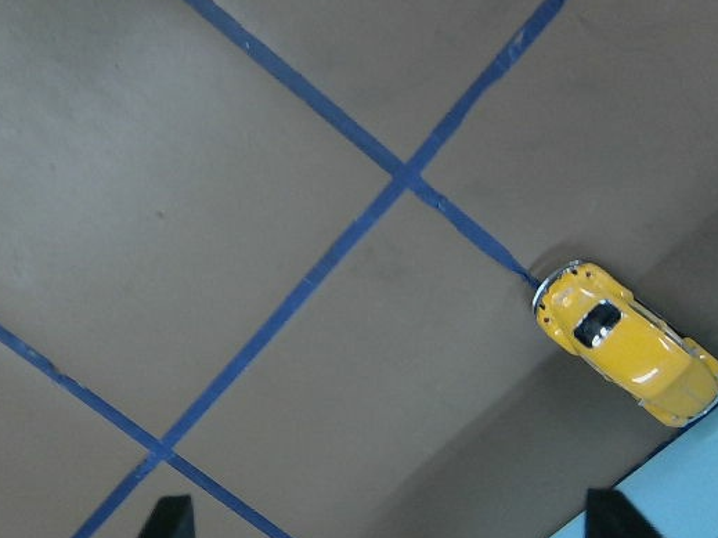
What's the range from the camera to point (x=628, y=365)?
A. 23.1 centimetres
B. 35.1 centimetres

B.

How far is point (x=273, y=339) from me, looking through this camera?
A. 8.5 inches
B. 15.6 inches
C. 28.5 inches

B.

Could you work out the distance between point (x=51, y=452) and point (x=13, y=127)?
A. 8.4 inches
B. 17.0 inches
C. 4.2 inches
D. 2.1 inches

A.

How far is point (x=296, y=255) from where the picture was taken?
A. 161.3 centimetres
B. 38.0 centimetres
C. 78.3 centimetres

B.

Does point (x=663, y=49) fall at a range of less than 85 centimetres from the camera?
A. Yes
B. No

A.

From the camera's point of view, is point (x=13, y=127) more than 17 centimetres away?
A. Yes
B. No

A.

